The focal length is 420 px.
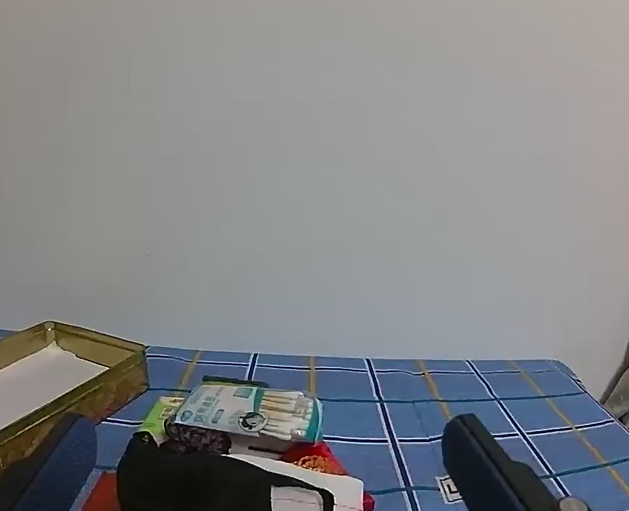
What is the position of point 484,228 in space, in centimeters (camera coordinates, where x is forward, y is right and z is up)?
(58.7, 25.5, 4.4)

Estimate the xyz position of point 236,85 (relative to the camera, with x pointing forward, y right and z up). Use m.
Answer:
(0.510, -0.097, 0.226)

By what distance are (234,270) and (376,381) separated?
0.796 feet

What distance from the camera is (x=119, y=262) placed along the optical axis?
54.2cm

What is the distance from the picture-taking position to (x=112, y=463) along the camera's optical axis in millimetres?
295

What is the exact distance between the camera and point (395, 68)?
521mm

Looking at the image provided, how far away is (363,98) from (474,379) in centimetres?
42.1

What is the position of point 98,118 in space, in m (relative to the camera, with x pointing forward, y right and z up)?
(0.499, -0.292, 0.197)

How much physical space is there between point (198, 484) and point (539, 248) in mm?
604

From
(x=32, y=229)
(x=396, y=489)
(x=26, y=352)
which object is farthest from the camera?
(x=32, y=229)

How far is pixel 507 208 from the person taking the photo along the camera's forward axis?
1.916ft

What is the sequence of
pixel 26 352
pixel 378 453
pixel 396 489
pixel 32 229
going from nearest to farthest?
pixel 396 489
pixel 378 453
pixel 26 352
pixel 32 229

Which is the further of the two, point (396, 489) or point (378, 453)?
point (378, 453)

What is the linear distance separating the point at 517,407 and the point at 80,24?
2.633ft

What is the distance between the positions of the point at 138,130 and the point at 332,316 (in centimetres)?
37.5

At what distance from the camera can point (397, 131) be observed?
1.783 ft

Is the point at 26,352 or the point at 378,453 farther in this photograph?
the point at 26,352

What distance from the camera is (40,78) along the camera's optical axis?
1.546ft

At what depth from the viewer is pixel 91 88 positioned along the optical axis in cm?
48.7

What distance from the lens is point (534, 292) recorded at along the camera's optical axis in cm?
61.8

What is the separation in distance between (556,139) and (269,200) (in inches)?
18.30

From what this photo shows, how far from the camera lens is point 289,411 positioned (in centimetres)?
32.0
